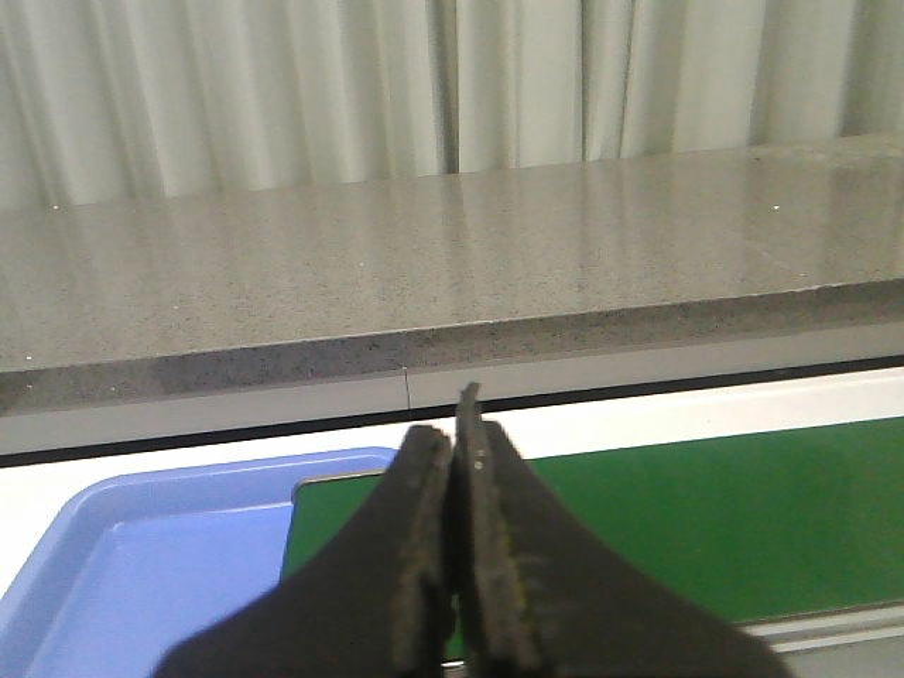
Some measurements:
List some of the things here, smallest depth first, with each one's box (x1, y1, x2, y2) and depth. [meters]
- green board: [285, 418, 904, 622]; 0.395 m
- blue plastic tray: [0, 448, 394, 678]; 0.500 m
- white curtain: [0, 0, 904, 209]; 1.145 m

